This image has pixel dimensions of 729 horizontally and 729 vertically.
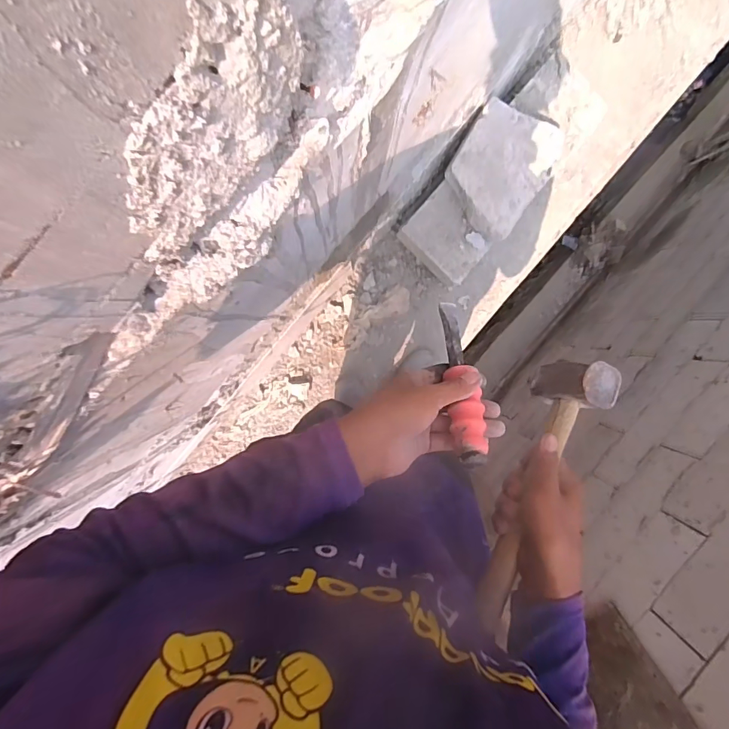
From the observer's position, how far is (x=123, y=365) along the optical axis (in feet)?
1.173

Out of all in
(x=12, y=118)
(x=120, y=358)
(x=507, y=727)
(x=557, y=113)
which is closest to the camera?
(x=12, y=118)

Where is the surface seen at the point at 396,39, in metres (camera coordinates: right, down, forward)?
(0.028, -0.242, 0.346)

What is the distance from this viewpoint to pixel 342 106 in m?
0.355

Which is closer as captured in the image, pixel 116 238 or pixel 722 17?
pixel 116 238

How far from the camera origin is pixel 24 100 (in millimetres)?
156

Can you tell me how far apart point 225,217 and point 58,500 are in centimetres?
34.5

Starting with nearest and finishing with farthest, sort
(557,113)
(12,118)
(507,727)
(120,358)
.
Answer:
(12,118), (507,727), (120,358), (557,113)

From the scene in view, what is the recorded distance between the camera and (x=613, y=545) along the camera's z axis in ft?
4.052

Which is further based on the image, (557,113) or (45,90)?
(557,113)

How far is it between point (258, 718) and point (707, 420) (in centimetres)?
161.2

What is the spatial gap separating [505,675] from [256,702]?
183 millimetres

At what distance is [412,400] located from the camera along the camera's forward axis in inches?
14.42

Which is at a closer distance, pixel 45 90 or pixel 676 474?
pixel 45 90

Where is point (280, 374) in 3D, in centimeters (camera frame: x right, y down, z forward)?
(-21.3, 3.1, 125.0)

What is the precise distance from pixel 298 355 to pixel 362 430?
91.9 cm

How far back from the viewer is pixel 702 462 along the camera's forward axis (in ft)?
3.868

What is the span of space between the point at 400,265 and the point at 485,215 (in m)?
0.312

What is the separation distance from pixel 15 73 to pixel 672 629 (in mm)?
1327

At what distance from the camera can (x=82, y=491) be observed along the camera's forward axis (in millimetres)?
524

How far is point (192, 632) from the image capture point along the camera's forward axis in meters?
0.199

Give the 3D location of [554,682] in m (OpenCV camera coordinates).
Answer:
(0.161, 0.269, 0.347)

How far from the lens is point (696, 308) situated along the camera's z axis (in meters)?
1.735
